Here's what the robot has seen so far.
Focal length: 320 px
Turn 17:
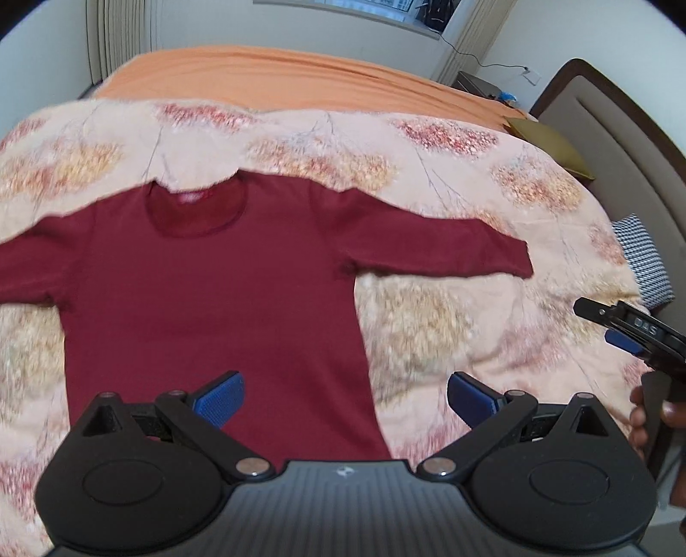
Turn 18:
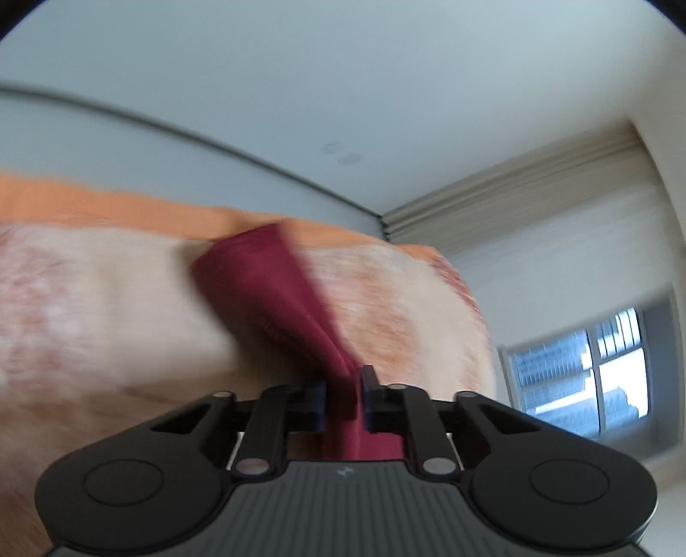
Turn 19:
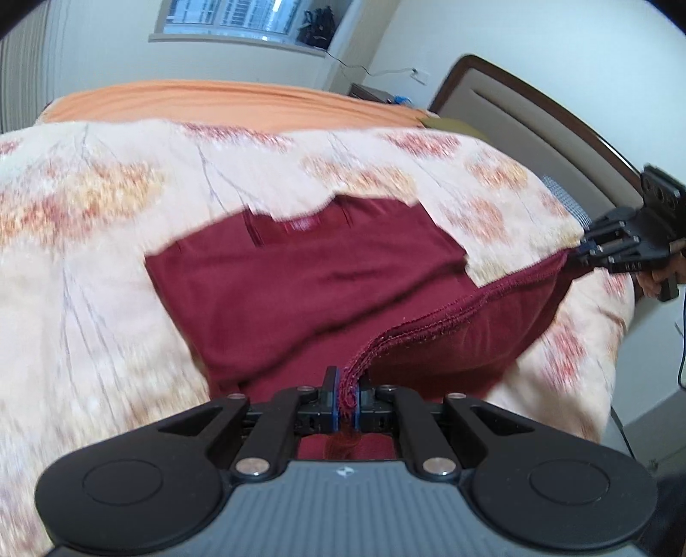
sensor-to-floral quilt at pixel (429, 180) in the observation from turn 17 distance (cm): 61.7
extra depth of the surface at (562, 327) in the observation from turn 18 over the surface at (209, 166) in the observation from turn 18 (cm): 97.9
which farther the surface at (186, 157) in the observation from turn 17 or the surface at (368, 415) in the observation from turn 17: surface at (186, 157) in the observation from turn 17
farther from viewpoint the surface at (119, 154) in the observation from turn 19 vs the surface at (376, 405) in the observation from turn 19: surface at (119, 154) in the observation from turn 19
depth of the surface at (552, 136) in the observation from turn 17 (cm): 113.8
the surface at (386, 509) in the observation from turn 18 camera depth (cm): 4.9
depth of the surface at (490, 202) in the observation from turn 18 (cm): 206.4
